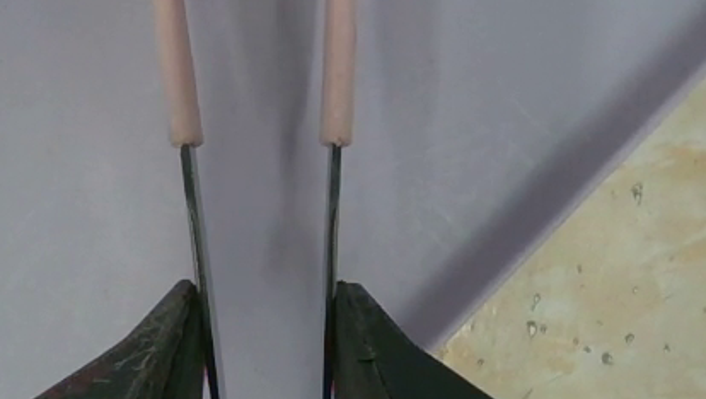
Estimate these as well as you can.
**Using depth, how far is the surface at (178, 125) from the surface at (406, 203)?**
57 mm.

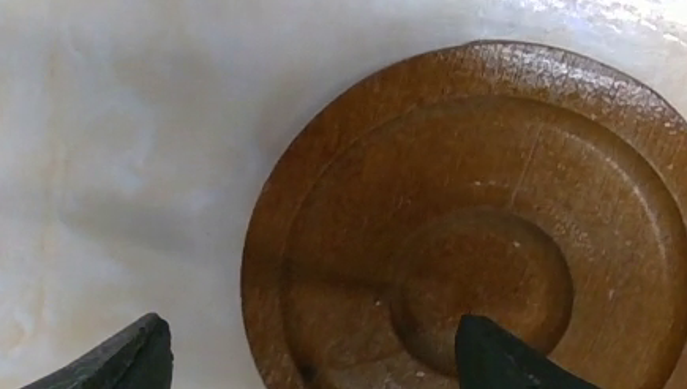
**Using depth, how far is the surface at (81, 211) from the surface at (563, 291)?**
115 mm.

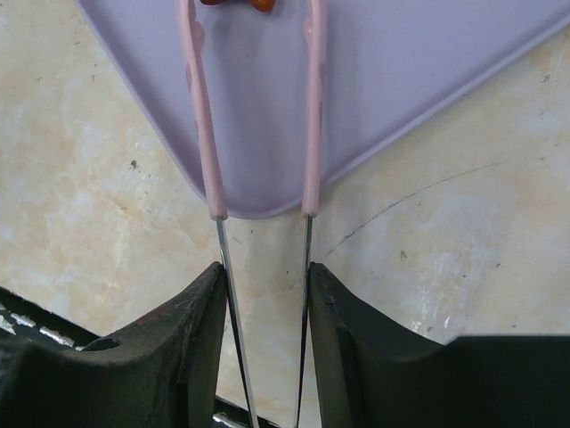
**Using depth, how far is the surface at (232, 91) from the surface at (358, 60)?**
59 mm.

